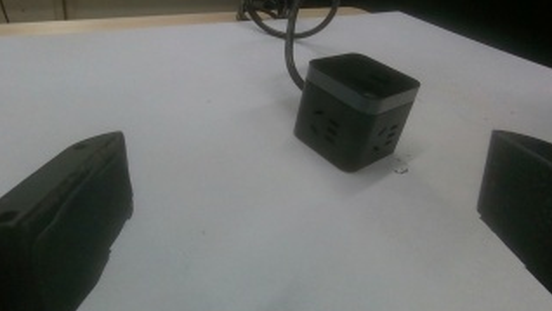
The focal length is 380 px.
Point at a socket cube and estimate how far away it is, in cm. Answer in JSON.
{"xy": [354, 112], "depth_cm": 22.8}
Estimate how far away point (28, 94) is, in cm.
26.4
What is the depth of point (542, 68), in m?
0.527
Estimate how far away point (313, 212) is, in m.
0.212
